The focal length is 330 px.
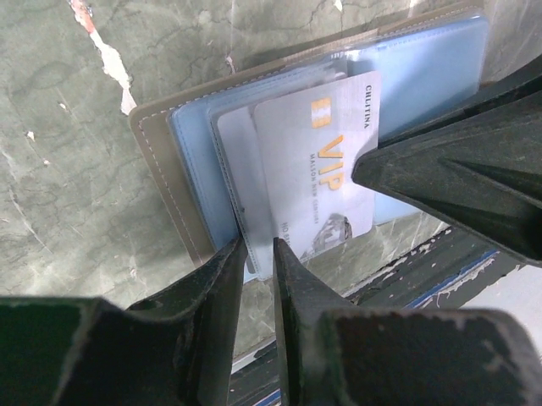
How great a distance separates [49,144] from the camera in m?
0.105

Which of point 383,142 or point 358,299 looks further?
point 358,299

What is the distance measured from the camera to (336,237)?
171 millimetres

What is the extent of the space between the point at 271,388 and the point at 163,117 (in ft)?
0.675

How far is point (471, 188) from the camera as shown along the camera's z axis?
0.435 feet

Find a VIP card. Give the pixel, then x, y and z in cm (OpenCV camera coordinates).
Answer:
(313,169), at (1.9, -1.5, 14.4)

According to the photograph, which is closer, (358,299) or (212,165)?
(212,165)

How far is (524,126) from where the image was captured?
0.111m

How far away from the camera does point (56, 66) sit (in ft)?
0.315

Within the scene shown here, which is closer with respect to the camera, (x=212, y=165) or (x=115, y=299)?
(x=212, y=165)

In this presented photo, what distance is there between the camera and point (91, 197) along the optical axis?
0.390ft

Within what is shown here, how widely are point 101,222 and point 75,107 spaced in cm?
4.3

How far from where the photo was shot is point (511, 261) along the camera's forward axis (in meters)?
0.306

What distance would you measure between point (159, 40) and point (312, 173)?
0.078 meters

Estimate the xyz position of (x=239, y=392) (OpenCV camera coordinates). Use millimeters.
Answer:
(-21, 125, 220)

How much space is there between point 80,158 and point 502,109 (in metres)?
0.147

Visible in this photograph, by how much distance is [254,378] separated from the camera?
221 millimetres

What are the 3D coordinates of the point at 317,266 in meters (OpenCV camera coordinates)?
(0.027, 0.035, 0.193)
